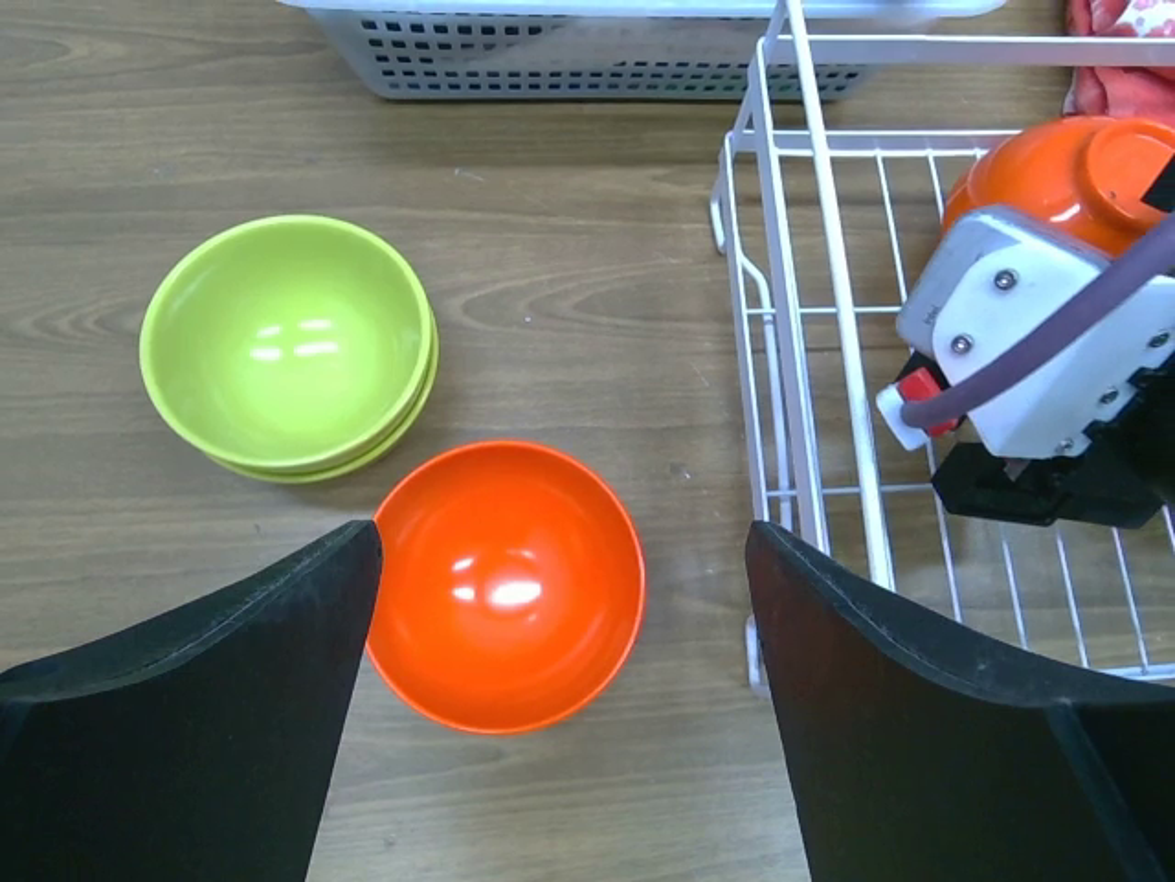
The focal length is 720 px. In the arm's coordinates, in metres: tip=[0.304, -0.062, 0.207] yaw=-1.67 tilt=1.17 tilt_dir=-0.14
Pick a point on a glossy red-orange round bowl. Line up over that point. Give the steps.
Glossy red-orange round bowl: pixel (511, 587)
Spot straight below the gripper: (548, 607)
Gap right in the picture: about -0.016 m
Gap up in the picture: about 0.009 m
Picture right, in the arm's axes = (cos(yaw), sin(yaw)) = (cos(-1.67), sin(-1.67)) = (-0.099, -0.995)
Picture up, in the arm's axes = (-sin(yaw), cos(yaw)) = (0.995, -0.099)
Move = gap right * picture right + gap up * picture up = -0.016 * (-0.099, -0.995) + 0.009 * (0.995, -0.099) = (0.011, 0.015) m
Target = tip + move = (0.304, -0.062) + (0.011, 0.015) = (0.315, -0.047) m
Length of the move = sqrt(0.011^2 + 0.015^2) = 0.019 m
Lined up to begin with (within 0.02 m)? 0.019 < 0.02, so yes
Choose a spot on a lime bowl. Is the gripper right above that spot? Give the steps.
Lime bowl: pixel (287, 335)
Spot straight below the gripper: (548, 607)
Gap right in the picture: about -0.117 m
Gap up in the picture: about 0.116 m
Picture right, in the arm's axes = (cos(yaw), sin(yaw)) = (cos(-1.67), sin(-1.67)) = (-0.099, -0.995)
Picture up, in the arm's axes = (-sin(yaw), cos(yaw)) = (0.995, -0.099)
Move = gap right * picture right + gap up * picture up = -0.117 * (-0.099, -0.995) + 0.116 * (0.995, -0.099) = (0.127, 0.105) m
Target = tip + move = (0.304, -0.062) + (0.127, 0.105) = (0.431, 0.043) m
Length of the move = sqrt(0.127^2 + 0.105^2) = 0.165 m
Lined up (within 0.02 m)? 0.165 >= 0.02, so no
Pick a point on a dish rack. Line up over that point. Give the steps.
Dish rack: pixel (1074, 592)
Spot straight below the gripper: (548, 607)
Gap right in the picture: about 0.258 m
Gap up in the picture: about 0.009 m
Picture right, in the arm's axes = (cos(yaw), sin(yaw)) = (cos(-1.67), sin(-1.67)) = (-0.099, -0.995)
Picture up, in the arm's axes = (-sin(yaw), cos(yaw)) = (0.995, -0.099)
Move = gap right * picture right + gap up * picture up = 0.258 * (-0.099, -0.995) + 0.009 * (0.995, -0.099) = (-0.017, -0.258) m
Target = tip + move = (0.304, -0.062) + (-0.017, -0.258) = (0.287, -0.320) m
Length of the move = sqrt((-0.017)^2 + (-0.258)^2) = 0.259 m
Lined up to begin with (within 0.02 m)? 0.259 >= 0.02, so no
